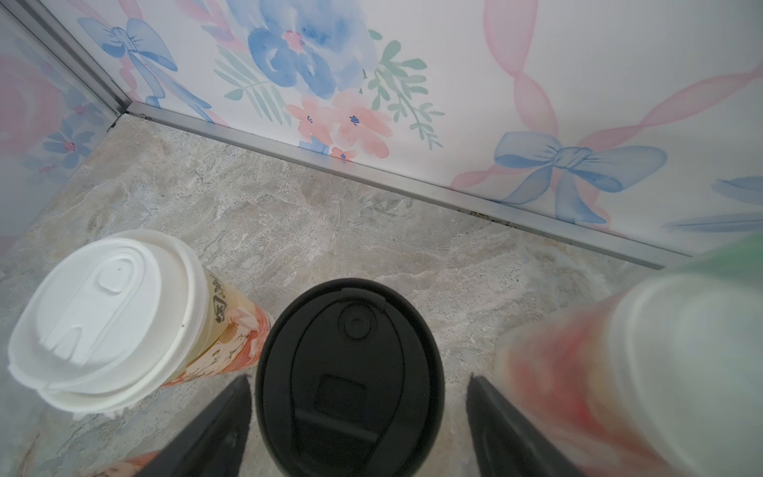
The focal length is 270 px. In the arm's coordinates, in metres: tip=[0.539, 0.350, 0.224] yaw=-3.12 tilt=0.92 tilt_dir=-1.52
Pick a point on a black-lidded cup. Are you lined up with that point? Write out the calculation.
Black-lidded cup: pixel (351, 330)
Going straight down, the gripper lands at: (368, 389)
Offset right in the image ≈ -0.008 m
Offset up in the image ≈ 0.021 m
Image right, in the arm's axes = (cos(yaw), sin(yaw)) = (cos(-3.12), sin(-3.12)) = (-1.000, -0.022)
Image up, in the arm's axes = (-sin(yaw), cos(yaw)) = (0.022, -1.000)
Move = offset right × image right + offset up × image up = -0.008 × (-1.000, -0.022) + 0.021 × (0.022, -1.000) = (0.008, -0.021) m
New position = tip + move = (0.539, 0.350) + (0.008, -0.021) = (0.547, 0.329) m
Length of the move = √(0.008² + (-0.021)²) = 0.022 m
Lined up (within 0.02 m)? 0.022 ≥ 0.02, so no
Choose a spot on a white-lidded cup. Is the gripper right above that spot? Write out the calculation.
White-lidded cup: pixel (108, 322)
Going straight down, the gripper lands at: (368, 389)
Offset right in the image ≈ -0.125 m
Offset up in the image ≈ 0.026 m
Image right, in the arm's axes = (cos(yaw), sin(yaw)) = (cos(-3.12), sin(-3.12)) = (-1.000, -0.022)
Image up, in the arm's axes = (-sin(yaw), cos(yaw)) = (0.022, -1.000)
Move = offset right × image right + offset up × image up = -0.125 × (-1.000, -0.022) + 0.026 × (0.022, -1.000) = (0.126, -0.023) m
New position = tip + move = (0.539, 0.350) + (0.126, -0.023) = (0.665, 0.327) m
Length of the move = √(0.126² + (-0.023)²) = 0.128 m
Lined up (within 0.02 m)? 0.128 ≥ 0.02, so no
